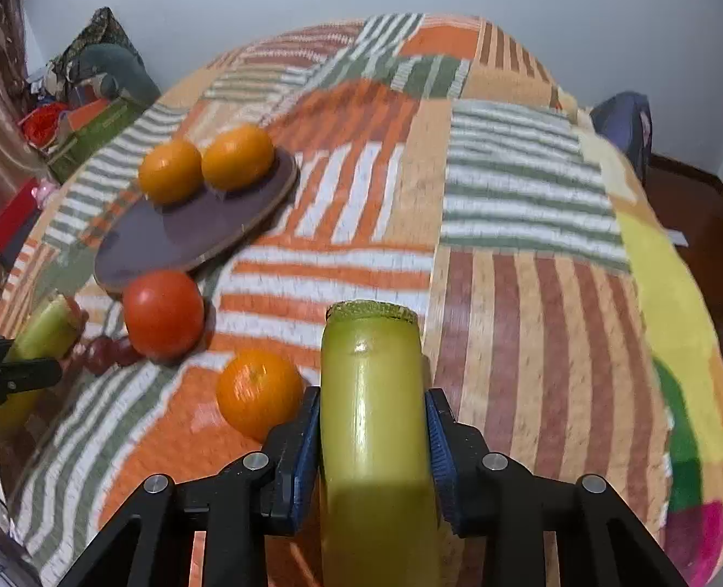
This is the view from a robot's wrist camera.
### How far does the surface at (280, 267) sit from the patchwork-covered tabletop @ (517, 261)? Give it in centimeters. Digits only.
13.1

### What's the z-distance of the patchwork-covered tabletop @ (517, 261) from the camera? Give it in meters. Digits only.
0.168

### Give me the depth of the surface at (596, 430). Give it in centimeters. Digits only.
10.7

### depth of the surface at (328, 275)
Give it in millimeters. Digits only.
180

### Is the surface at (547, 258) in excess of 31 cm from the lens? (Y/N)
N.

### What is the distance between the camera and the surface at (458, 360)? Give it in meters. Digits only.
0.140

